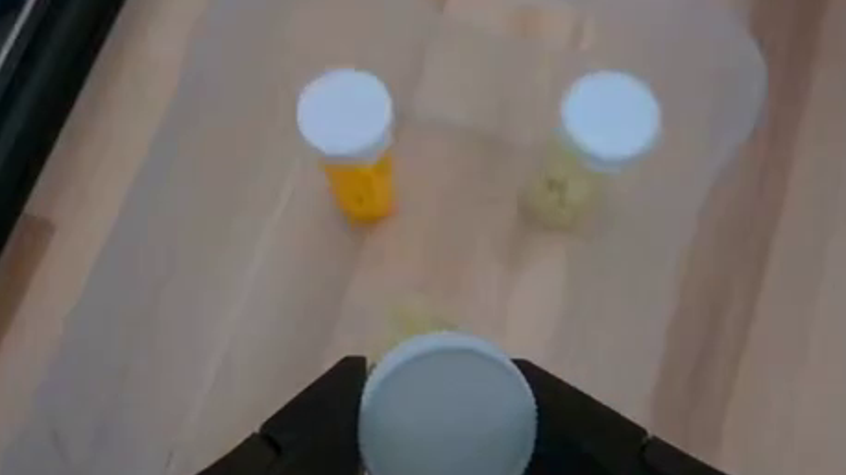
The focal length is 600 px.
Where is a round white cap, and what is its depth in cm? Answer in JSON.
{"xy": [608, 104], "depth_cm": 17.3}
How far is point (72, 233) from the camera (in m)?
0.247
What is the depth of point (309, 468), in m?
0.066
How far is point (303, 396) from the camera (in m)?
0.088
